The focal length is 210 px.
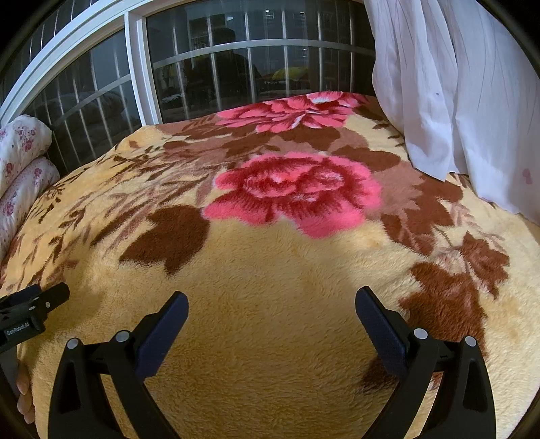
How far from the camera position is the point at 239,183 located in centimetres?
24.0

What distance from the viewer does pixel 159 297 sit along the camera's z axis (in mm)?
147

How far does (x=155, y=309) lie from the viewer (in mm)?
138

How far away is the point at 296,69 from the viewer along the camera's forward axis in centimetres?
48.6

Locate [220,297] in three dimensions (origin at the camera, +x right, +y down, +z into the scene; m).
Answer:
(-0.038, 0.046, 0.144)

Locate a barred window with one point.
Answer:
(236, 68)

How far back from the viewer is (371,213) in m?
0.19

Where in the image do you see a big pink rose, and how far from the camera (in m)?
(294, 192), 0.221 m

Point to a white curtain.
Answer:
(456, 101)

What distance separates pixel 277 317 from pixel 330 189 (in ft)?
0.50

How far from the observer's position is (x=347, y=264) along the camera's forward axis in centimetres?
15.4

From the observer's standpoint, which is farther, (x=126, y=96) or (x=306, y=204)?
(x=126, y=96)

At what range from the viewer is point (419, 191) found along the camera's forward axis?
0.22m

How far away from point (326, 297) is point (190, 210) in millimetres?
165

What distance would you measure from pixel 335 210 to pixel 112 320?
23.2cm

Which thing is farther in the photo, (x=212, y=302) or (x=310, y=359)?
(x=212, y=302)

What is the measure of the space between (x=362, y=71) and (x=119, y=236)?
0.79 m

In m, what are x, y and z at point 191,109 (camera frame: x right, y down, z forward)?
(-0.259, -0.398, 0.541)

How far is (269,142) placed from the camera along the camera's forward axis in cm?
32.8

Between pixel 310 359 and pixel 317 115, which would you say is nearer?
pixel 310 359
